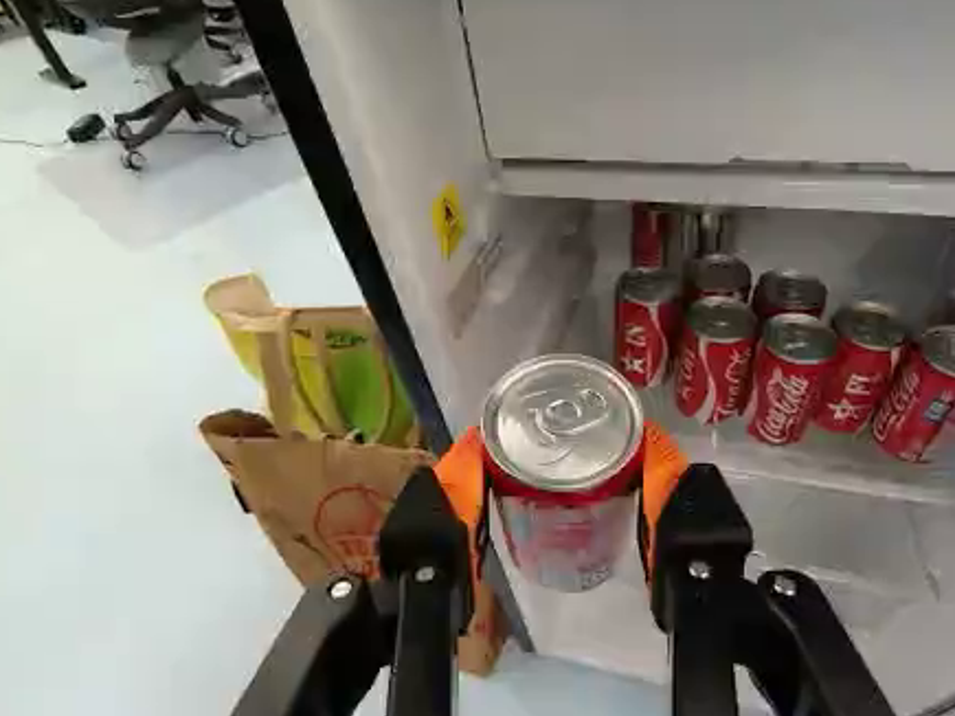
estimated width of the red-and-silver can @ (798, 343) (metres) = 0.049
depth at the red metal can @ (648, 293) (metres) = 0.430
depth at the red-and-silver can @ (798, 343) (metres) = 0.382
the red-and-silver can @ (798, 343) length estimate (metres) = 0.109
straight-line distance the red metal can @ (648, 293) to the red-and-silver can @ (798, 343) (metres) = 0.119
